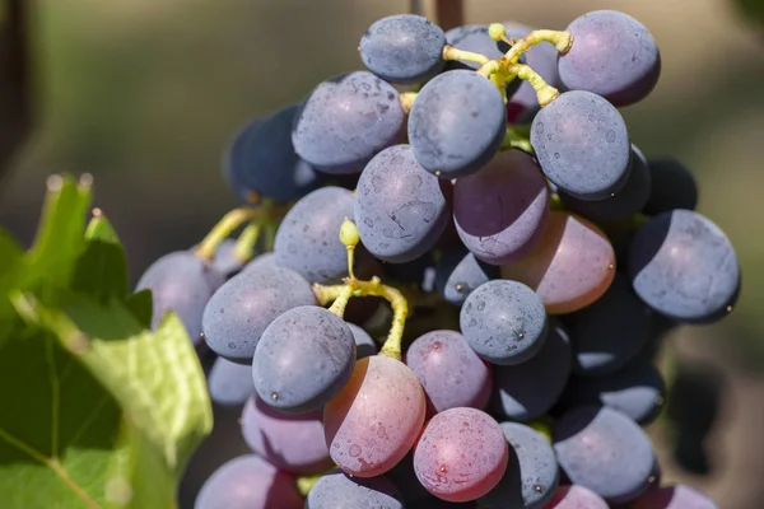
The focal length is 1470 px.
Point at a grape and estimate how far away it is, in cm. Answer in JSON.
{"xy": [374, 416], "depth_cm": 26.2}
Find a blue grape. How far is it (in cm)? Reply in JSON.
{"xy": [399, 206], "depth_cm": 26.4}
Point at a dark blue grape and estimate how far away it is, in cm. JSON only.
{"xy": [251, 309], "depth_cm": 27.2}
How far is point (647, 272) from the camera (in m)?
0.289
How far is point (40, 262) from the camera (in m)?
0.244
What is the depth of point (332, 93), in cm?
28.2
